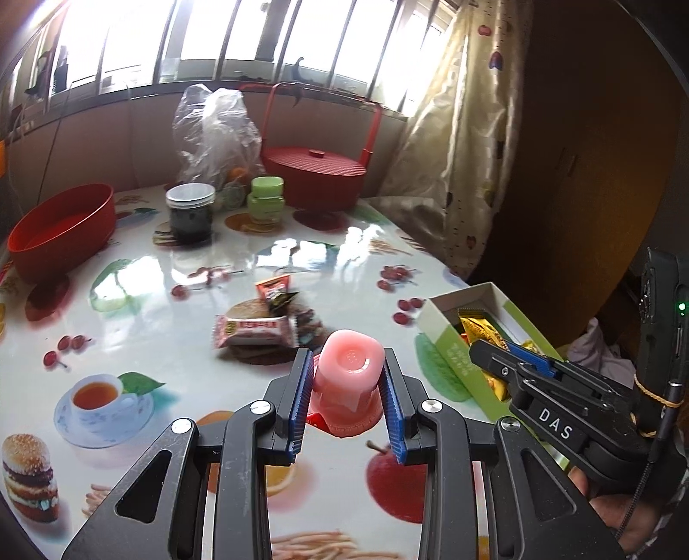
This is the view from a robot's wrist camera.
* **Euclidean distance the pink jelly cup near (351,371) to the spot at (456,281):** 34.3 centimeters
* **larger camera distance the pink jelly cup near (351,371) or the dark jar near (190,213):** The dark jar
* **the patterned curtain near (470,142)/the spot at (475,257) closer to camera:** The patterned curtain near (470,142)
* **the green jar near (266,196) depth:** 36.1 centimeters
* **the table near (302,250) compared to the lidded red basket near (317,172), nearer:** The table
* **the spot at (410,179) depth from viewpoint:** 76.0 centimeters
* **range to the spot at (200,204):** 29.2 centimeters
